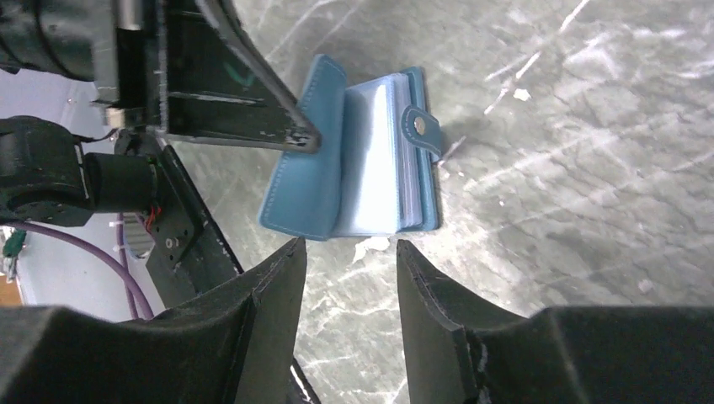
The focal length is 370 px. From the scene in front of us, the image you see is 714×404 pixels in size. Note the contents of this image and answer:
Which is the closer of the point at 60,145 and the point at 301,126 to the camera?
the point at 301,126

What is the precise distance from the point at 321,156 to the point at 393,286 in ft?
0.33

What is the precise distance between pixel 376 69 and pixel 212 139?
0.12 metres

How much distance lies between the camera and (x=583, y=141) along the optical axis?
0.18 meters

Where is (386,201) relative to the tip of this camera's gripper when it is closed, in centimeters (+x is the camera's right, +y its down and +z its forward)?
(2.0, -1.8, 6.9)

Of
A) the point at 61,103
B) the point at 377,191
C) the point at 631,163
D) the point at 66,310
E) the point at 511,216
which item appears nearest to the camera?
the point at 66,310

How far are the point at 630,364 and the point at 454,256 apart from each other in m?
0.20

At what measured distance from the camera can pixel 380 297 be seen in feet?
0.82

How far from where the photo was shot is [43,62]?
18.3 cm

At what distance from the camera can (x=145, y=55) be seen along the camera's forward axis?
0.589 ft

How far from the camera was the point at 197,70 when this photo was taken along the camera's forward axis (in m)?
0.19

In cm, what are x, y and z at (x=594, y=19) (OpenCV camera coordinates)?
(11.5, -9.0, 18.0)

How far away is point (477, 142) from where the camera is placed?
0.698ft

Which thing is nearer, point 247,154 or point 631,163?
point 631,163

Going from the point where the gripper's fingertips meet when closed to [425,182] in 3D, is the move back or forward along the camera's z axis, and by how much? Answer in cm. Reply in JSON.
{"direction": "forward", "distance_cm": 7.4}

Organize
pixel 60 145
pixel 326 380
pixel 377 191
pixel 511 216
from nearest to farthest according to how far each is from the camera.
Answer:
pixel 511 216
pixel 377 191
pixel 326 380
pixel 60 145

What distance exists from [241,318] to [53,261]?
0.76m

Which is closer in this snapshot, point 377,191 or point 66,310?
point 66,310

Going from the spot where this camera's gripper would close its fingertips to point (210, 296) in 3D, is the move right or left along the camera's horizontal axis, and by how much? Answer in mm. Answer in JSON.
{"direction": "left", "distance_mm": 31}

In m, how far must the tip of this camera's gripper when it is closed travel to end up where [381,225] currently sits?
0.07

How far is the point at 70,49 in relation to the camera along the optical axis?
0.18 m

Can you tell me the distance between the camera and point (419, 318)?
0.271ft

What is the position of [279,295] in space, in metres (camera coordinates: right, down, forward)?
(-0.023, 0.026, 0.100)

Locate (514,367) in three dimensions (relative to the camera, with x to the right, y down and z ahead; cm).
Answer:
(1.6, 1.8, 3.9)

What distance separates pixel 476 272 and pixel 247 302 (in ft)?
0.53

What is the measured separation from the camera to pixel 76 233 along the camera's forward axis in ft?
1.77

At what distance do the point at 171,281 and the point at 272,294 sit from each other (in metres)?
0.36
